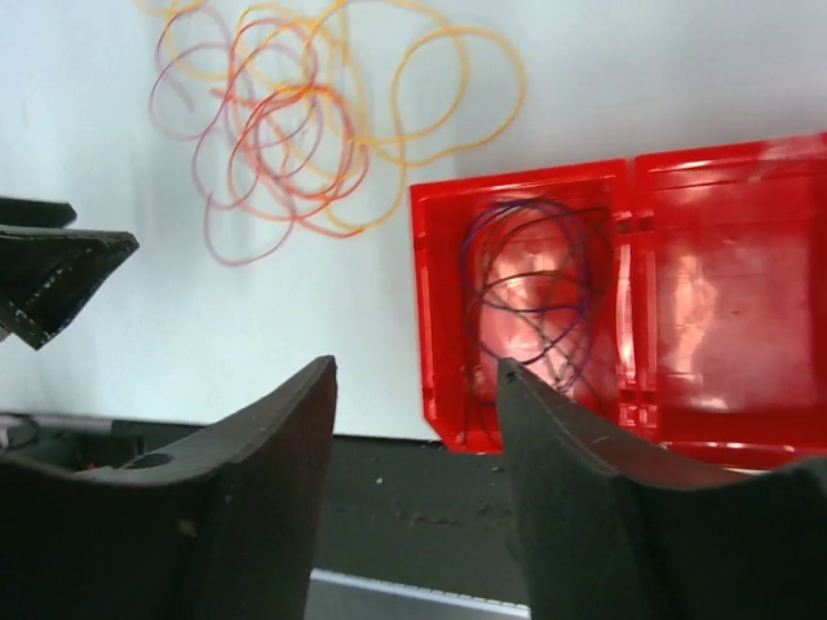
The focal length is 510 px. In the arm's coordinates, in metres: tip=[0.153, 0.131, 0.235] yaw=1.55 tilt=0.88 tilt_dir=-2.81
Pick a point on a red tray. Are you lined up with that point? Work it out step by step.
Red tray: pixel (707, 364)
Spot straight below the gripper: (539, 315)
Offset right in the picture ≈ 0.105 m
Offset up in the picture ≈ -0.030 m
Picture right, in the arm's axes = (cos(yaw), sin(yaw)) = (cos(1.55), sin(1.55)) = (0.021, 1.000)
Picture up, in the arm's axes = (-sin(yaw), cos(yaw)) = (-1.000, 0.021)
Move = offset right · picture right + offset up · picture up = 0.105 · (0.021, 1.000) + (-0.030) · (-1.000, 0.021) = (0.032, 0.104) m
Goal = tip + move = (0.153, 0.131) + (0.032, 0.104) = (0.185, 0.235) m
Distance to move = √(0.032² + 0.104²) = 0.109 m
Lined up (within 0.02 m)? 0.109 ≥ 0.02, so no
